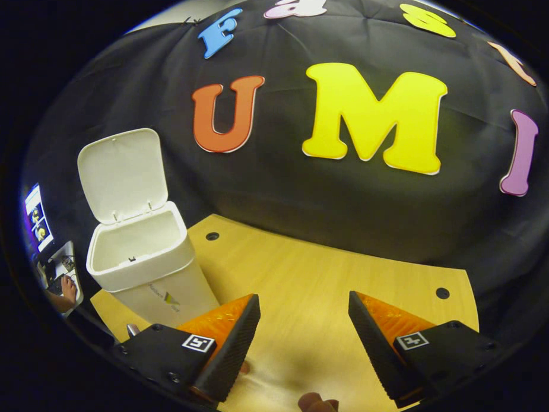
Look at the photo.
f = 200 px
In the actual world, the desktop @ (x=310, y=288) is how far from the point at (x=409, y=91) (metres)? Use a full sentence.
A straight line from the desktop @ (x=310, y=288) to the point at (x=409, y=91) would be 0.653 metres long.
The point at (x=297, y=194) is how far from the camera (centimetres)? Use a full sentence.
Looking through the camera, the point at (x=297, y=194) is about 58.4 centimetres away.
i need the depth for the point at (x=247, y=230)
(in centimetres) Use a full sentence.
In camera coordinates, the point at (x=247, y=230) has a depth of 78.3 centimetres.
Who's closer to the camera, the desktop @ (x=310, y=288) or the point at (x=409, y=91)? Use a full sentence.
Comparing the desktop @ (x=310, y=288) and the point at (x=409, y=91), the smaller distance from the camera belongs to the point at (x=409, y=91).
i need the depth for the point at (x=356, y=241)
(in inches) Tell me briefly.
The point at (x=356, y=241) is at a depth of 22.6 inches.
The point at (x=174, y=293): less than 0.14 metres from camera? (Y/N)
N
